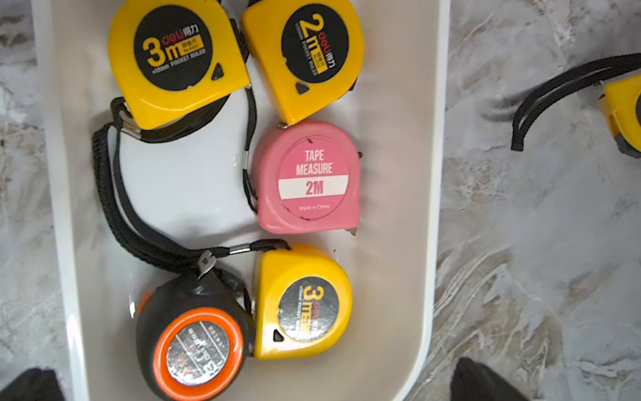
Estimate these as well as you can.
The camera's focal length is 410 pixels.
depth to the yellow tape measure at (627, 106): 281 millimeters
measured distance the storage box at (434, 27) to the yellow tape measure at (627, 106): 166 millimeters
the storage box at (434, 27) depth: 187 millimeters
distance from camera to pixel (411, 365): 226 millimeters
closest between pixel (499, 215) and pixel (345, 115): Pixel (345, 115)
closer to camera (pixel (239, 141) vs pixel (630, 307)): Pixel (239, 141)
